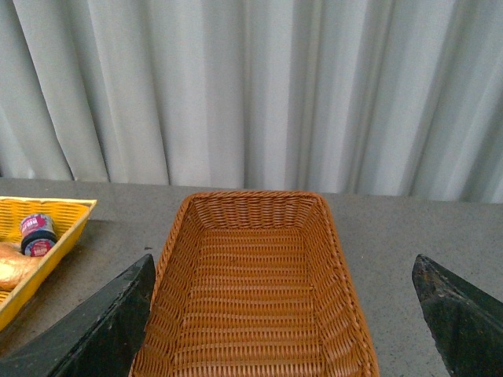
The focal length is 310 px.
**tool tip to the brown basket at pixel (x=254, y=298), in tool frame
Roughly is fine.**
1 centimeter left, 26 centimeters down and 22 centimeters forward.

